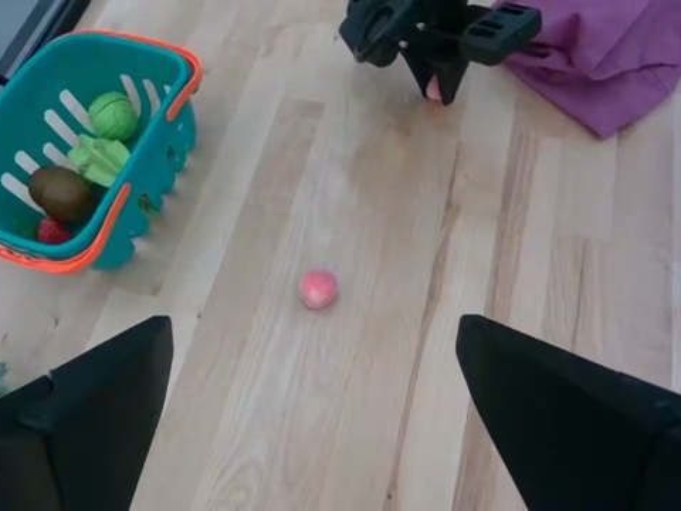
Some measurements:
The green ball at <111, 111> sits 0.465 m from the camera.
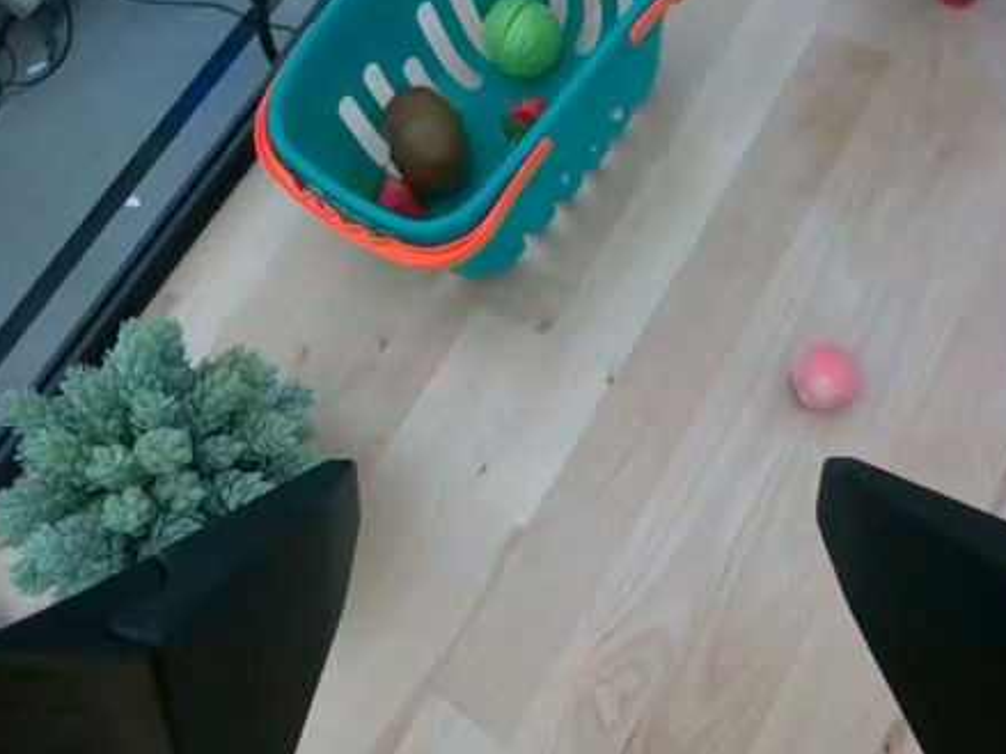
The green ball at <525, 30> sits 0.451 m from the camera.
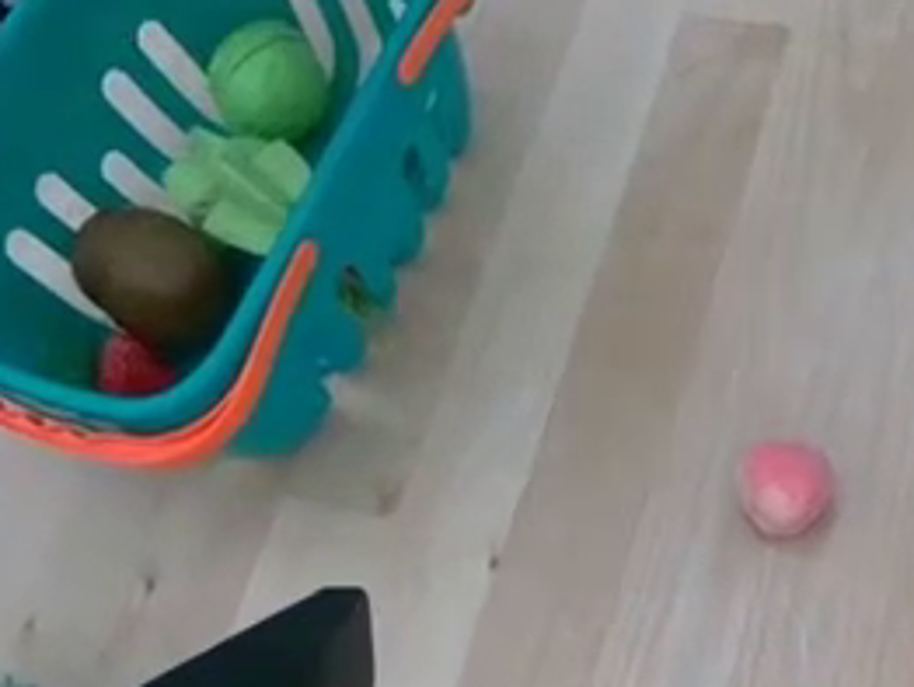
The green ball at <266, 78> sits 0.467 m from the camera.
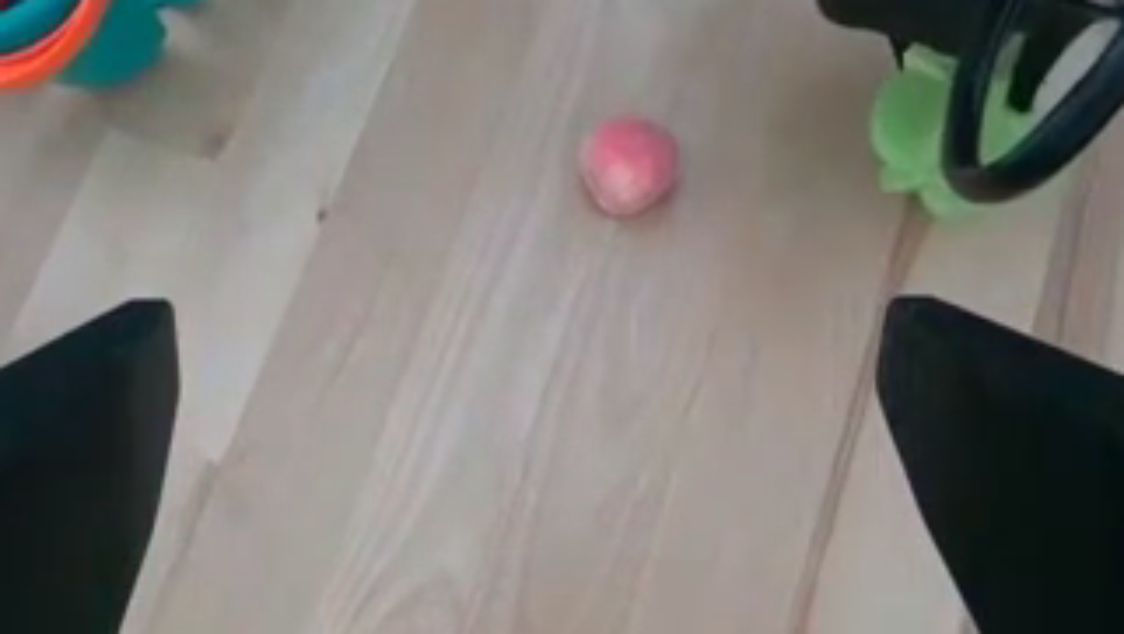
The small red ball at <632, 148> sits 0.376 m from the camera.
